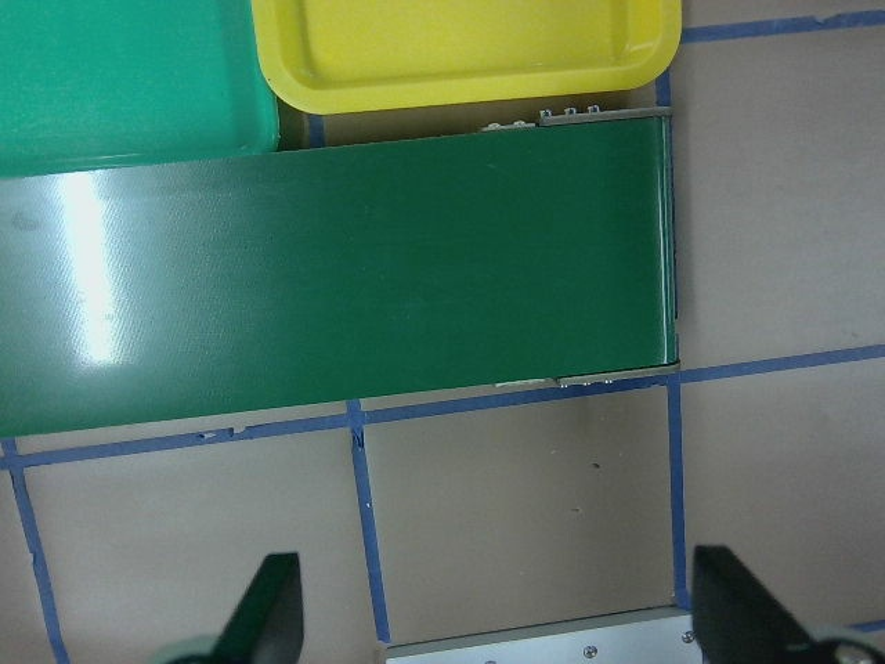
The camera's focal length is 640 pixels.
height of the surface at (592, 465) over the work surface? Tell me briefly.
Its height is 0.0 cm.

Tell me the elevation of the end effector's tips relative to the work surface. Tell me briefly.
I'd estimate 30.4 cm.

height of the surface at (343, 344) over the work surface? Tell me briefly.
It's 6.8 cm up.

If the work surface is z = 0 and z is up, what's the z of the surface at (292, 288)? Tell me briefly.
It's 6.8 cm up.

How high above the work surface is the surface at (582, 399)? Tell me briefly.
Its height is 0.0 cm.

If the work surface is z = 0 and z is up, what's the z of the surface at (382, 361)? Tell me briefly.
Its height is 6.9 cm.

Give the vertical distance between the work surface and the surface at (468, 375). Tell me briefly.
Its height is 6.9 cm.

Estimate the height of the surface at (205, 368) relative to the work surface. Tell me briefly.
It's 6.8 cm up.

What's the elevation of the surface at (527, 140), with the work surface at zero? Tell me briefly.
Its height is 6.8 cm.

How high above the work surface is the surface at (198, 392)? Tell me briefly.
Its height is 6.9 cm.

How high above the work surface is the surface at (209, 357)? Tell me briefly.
It's 6.8 cm up.

